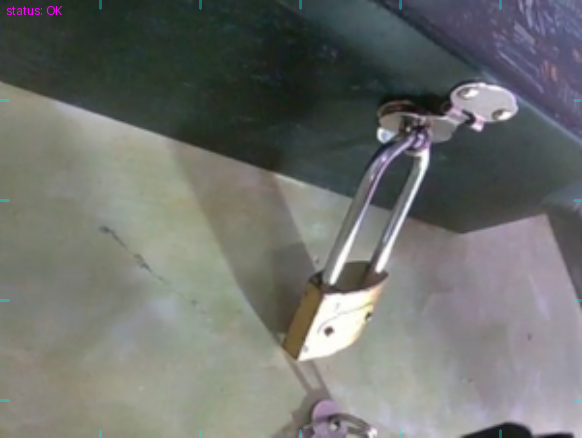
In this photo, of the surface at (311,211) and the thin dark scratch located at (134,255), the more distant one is the surface at (311,211).
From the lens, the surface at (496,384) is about 11.1 inches away.
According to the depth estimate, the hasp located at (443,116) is 6.5 inches from the camera.
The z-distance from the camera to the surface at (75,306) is 6.3 inches.
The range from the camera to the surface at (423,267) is 10.3 inches.
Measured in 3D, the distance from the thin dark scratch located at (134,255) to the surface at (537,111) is 4.3 inches.
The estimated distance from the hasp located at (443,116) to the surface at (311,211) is 2.8 inches.
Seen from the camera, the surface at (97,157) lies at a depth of 6.9 inches.
